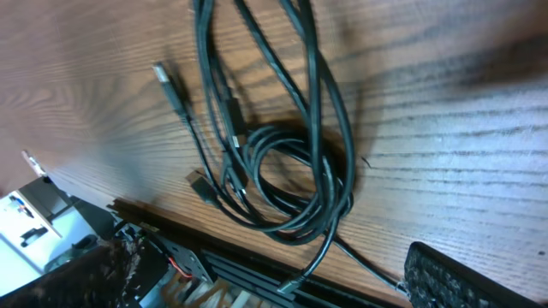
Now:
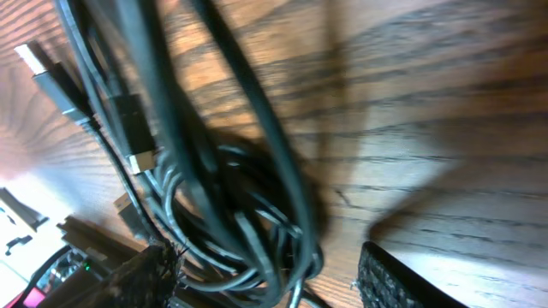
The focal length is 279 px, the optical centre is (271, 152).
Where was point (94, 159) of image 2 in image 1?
[171, 145]
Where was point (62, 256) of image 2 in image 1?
[119, 230]
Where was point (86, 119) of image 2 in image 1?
[185, 114]
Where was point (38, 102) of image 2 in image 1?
[133, 101]
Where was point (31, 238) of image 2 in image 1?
[46, 230]
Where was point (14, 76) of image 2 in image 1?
[118, 82]
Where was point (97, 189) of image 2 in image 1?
[163, 170]
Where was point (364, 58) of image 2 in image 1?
[382, 84]
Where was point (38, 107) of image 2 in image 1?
[131, 105]
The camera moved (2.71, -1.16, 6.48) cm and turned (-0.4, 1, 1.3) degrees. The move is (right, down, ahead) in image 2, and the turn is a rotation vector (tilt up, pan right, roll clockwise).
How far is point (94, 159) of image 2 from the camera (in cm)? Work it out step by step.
Same point in image 1: (171, 145)
Lens distortion: small
Without the rotation = (171, 145) rotated by (0.4, -1, -1.3) degrees = (165, 145)
Parallax in x = 165 − 94 = 71 px
Pixels from centre = 165 − 271 = -106 px
Depth = (focal length × move right − pixels from centre × move ahead) ÷ parallax = (279 × 2.71 − (-106) × 6.48) ÷ 71 = (756.09 − (-686.88)) ÷ 71 = 1442.97 ÷ 71 = 20.3 cm
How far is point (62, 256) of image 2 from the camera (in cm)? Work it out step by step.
Same point in image 1: (119, 230)
Lens distortion: small
Without the rotation = (119, 230) rotated by (0.4, -1, -1.3) degrees = (115, 232)
Parallax in x = 115 − 62 = 53 px
Pixels from centre = 115 − 271 = -156 px
Depth = (focal length × move right − pixels from centre × move ahead) ÷ parallax = (279 × 2.71 − (-156) × 6.48) ÷ 53 = (756.09 − (-1010.88)) ÷ 53 = 1766.97 ÷ 53 = 33.3 cm
